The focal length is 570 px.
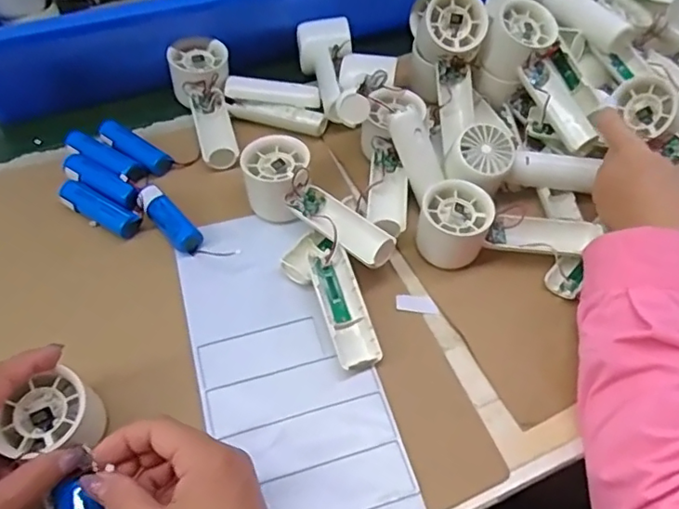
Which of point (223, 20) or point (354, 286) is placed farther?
point (223, 20)

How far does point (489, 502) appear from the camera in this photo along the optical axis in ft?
1.260

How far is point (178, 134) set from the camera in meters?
0.570

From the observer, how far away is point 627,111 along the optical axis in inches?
19.47

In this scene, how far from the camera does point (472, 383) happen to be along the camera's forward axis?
0.432 m

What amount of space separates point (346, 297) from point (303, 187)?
10.5 cm

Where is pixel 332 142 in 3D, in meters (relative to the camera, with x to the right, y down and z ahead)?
(-0.007, -0.113, 0.577)

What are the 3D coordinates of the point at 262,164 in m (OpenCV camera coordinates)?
(-0.065, -0.076, 0.491)

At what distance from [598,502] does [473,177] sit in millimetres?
263

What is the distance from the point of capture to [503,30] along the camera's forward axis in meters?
0.518

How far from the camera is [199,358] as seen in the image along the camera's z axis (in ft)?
1.427

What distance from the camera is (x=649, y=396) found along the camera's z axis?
361mm

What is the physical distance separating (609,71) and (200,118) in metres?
0.406

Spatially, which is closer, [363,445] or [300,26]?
[363,445]

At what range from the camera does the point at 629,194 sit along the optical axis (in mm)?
429

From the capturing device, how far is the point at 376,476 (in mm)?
387

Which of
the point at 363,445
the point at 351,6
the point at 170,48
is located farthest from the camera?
the point at 351,6

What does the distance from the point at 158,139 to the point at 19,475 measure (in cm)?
33.6

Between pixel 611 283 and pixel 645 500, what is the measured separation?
0.486 feet

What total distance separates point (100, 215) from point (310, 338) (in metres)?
0.212

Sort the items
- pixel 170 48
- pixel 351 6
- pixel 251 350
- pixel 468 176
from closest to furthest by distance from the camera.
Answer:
pixel 251 350
pixel 468 176
pixel 170 48
pixel 351 6

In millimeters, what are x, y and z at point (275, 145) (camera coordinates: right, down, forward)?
(-56, -95, 501)
